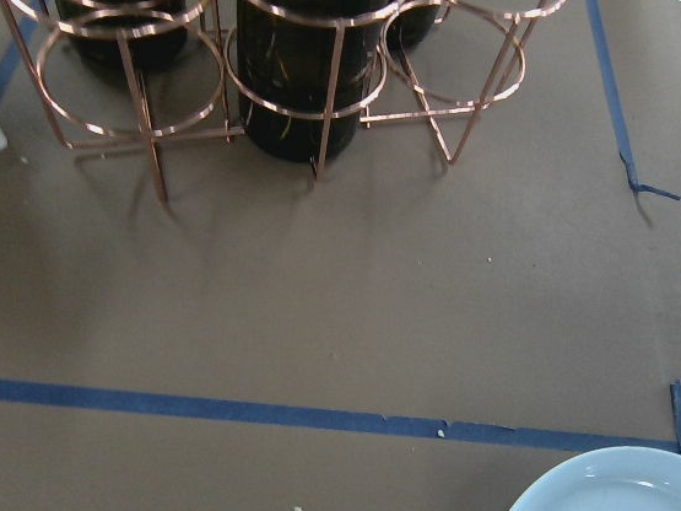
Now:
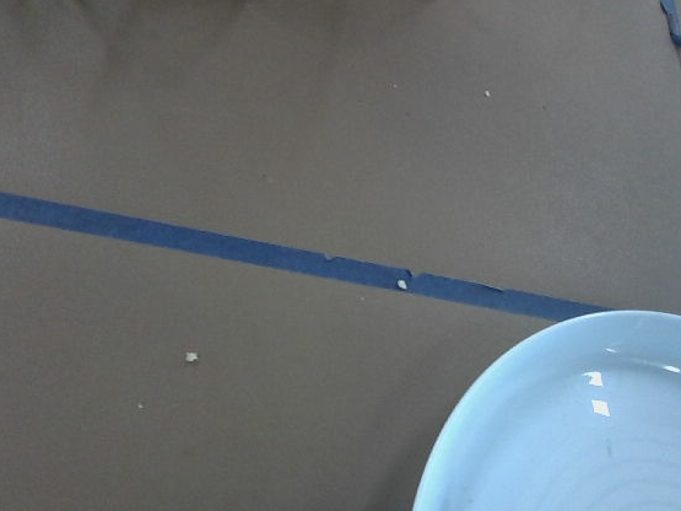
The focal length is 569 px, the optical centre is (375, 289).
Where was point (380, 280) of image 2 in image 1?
[425, 431]
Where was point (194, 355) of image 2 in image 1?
[300, 509]
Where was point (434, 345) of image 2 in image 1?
[469, 480]
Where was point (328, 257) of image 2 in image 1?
[384, 417]
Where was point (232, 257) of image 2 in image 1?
[316, 426]
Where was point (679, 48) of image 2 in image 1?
[636, 194]
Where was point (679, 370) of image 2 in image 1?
[649, 484]
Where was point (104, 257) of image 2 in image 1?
[226, 437]
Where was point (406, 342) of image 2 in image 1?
[448, 480]
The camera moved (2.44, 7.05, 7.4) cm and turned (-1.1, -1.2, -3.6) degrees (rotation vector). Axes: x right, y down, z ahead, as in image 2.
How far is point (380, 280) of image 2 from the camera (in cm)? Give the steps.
Match in image 1: (425, 431)
Lens distortion: small
With the camera's turn undone = (425, 431) rotated by (1.1, 1.2, 3.6) degrees = (428, 423)
Disparity in y = 423 - 280 = 143 px
Pixels from centre = 423 - 289 = 134 px
Depth = (focal length * move down - pixels from centre * move ahead) / disparity = (569 * 7.05 - 134 * 7.4) / 143 = (4011.45 - 991.6) / 143 = 3019.85 / 143 = 21.1 cm
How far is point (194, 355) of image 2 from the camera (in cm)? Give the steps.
Match in image 1: (300, 509)
Lens distortion: small
With the camera's turn undone = (300, 509) rotated by (1.1, 1.2, 3.6) degrees = (299, 491)
Disparity in y = 491 - 355 = 136 px
Pixels from centre = 491 - 289 = 202 px
Depth = (focal length * move down - pixels from centre * move ahead) / disparity = (569 * 7.05 - 202 * 7.4) / 136 = (4011.45 - 1494.8) / 136 = 2516.65 / 136 = 18.5 cm
